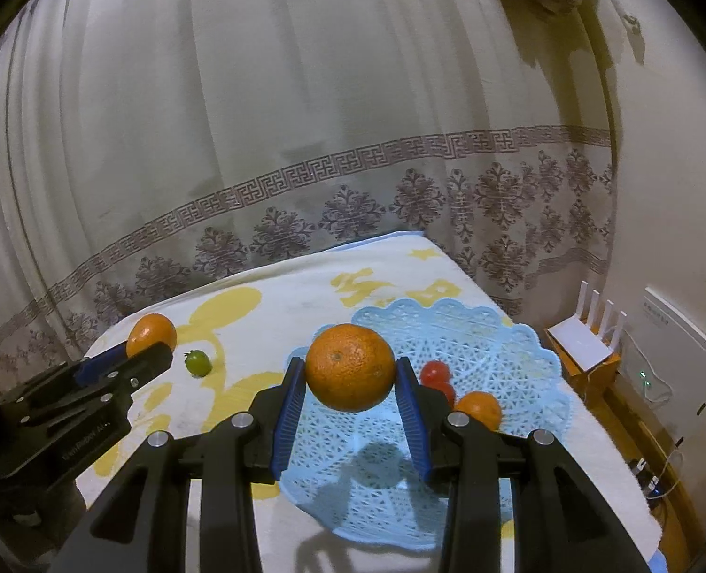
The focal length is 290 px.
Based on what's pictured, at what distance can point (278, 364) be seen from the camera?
0.326 m

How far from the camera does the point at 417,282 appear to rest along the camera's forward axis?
0.389 metres

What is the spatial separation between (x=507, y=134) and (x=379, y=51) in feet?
1.021

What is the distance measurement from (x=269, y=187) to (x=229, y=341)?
1.080ft

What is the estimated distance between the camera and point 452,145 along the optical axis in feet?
1.543

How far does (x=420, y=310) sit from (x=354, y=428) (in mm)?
125

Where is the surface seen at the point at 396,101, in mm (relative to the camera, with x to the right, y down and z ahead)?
(92, -384, 504)

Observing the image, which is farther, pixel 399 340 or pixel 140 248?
pixel 140 248

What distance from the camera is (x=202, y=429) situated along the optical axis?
25.9 centimetres

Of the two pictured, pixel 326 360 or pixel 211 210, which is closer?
pixel 326 360

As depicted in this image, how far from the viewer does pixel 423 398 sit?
8.9 centimetres

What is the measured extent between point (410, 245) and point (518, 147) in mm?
323

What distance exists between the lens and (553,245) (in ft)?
2.357

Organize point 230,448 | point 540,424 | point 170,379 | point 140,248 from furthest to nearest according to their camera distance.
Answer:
point 140,248, point 170,379, point 540,424, point 230,448

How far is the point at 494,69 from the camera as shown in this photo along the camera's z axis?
40.2cm

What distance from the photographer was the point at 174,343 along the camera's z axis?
167 millimetres

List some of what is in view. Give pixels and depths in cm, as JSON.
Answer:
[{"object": "blue basket", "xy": [515, 362], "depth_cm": 20.5}]

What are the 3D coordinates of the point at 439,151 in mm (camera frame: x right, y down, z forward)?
(177, -277, 527)
